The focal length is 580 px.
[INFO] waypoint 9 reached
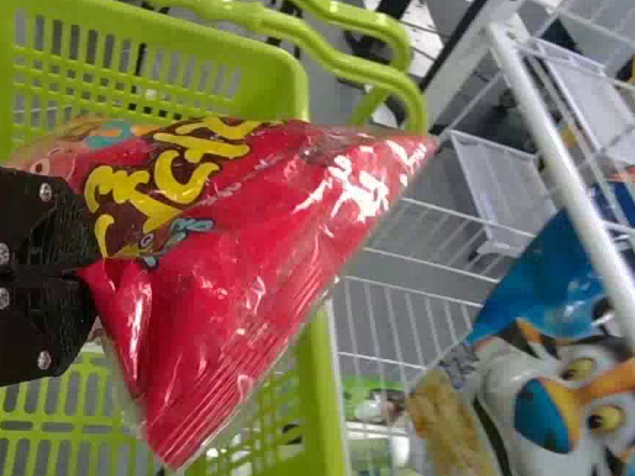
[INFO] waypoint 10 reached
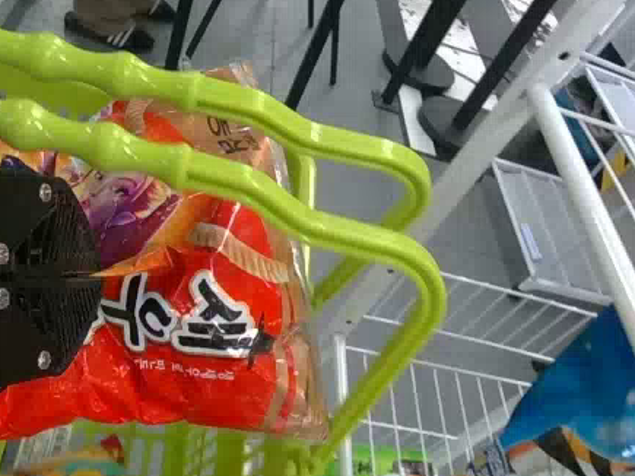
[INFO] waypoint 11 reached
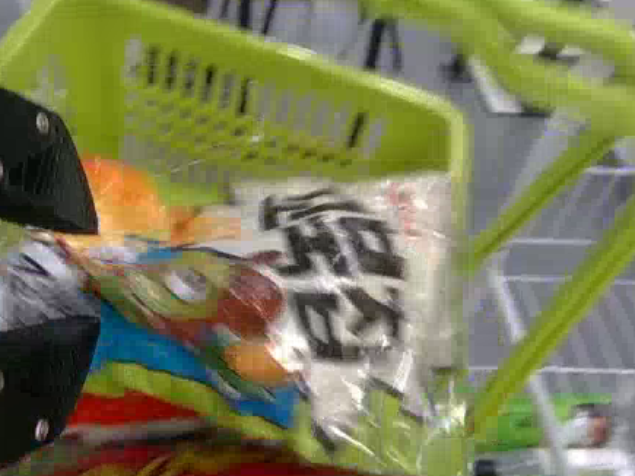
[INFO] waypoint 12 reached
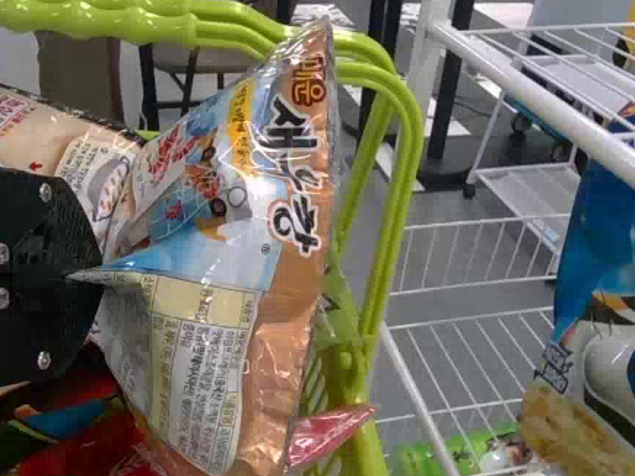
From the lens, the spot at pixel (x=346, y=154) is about 233.9 cm away.
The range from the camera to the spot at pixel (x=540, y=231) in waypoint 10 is 183.1 cm.
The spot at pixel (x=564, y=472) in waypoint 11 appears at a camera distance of 36.3 cm.
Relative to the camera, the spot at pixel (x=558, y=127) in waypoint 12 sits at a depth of 27.6 cm.
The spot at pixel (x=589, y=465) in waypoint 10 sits 35.2 cm from the camera.
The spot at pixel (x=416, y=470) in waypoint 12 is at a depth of 66.9 cm.
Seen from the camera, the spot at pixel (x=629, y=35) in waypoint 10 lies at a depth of 215.5 cm.
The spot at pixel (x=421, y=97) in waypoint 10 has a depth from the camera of 228.3 cm.
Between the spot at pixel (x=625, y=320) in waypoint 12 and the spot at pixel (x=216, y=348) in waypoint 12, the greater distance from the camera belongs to the spot at pixel (x=625, y=320) in waypoint 12.
